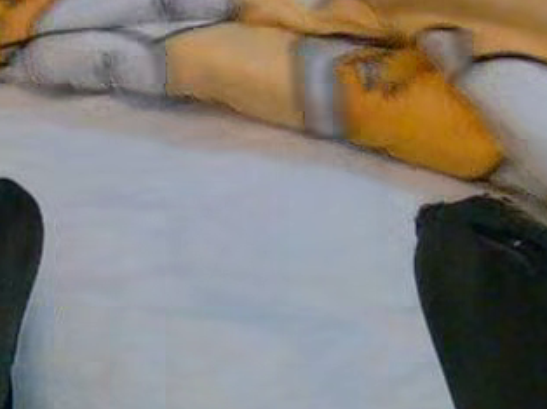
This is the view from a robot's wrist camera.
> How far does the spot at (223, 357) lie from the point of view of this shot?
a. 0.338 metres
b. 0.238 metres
a
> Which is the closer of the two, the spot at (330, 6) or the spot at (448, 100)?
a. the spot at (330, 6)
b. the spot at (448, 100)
b
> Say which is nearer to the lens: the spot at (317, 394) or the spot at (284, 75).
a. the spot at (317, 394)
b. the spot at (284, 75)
a
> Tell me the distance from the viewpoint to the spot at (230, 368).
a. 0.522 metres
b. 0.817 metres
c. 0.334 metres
c
